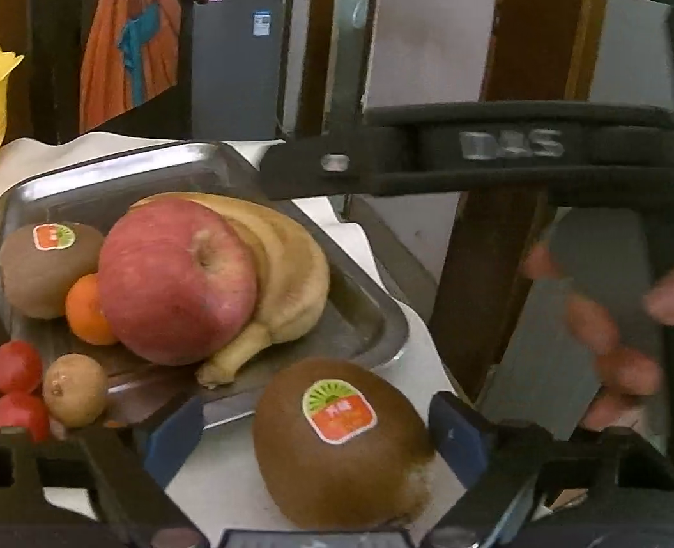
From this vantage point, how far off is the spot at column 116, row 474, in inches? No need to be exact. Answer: 3 inches or so.
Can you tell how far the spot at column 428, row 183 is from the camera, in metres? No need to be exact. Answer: It's roughly 0.10 metres from the lens.
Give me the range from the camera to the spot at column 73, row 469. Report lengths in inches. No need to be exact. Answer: I'd estimate 3 inches.
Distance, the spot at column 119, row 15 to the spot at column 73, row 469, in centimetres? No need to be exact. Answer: Approximately 101 centimetres.
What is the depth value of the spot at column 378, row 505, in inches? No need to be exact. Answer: That's 5 inches.
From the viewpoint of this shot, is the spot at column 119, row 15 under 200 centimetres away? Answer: yes
